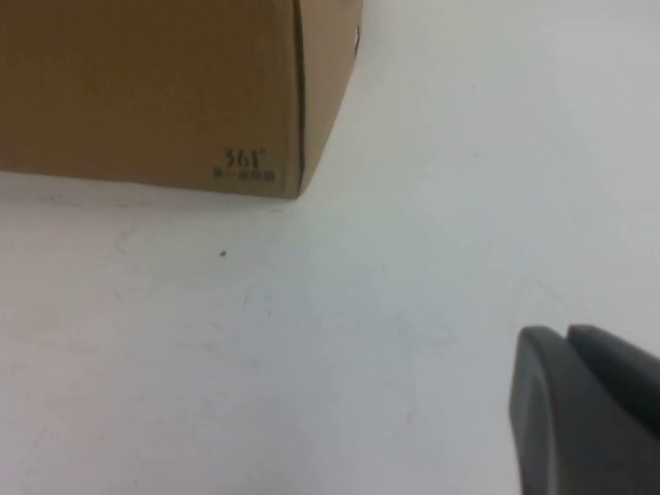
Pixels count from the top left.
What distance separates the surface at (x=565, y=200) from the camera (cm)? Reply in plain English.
About 38.3 centimeters from the camera.
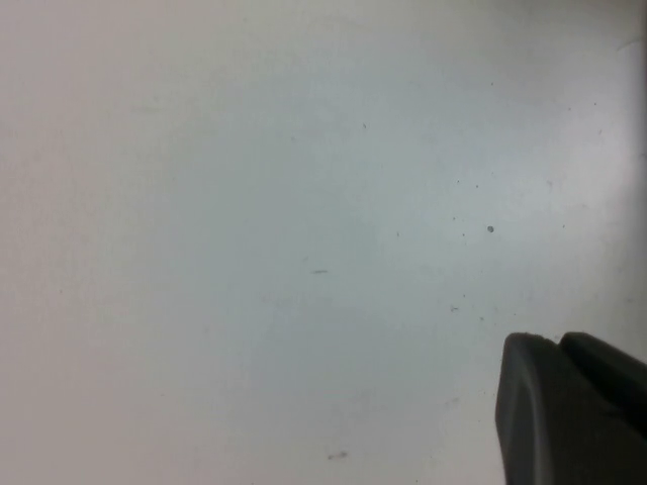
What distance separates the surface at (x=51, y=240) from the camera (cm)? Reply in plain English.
About 23.1 centimeters from the camera.
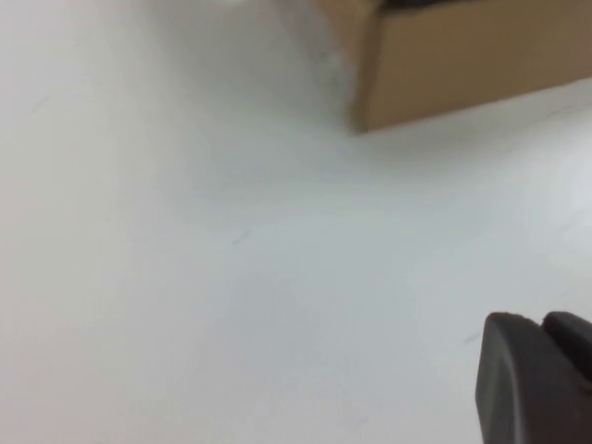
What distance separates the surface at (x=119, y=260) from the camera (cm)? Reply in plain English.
About 40.7 centimeters from the camera.
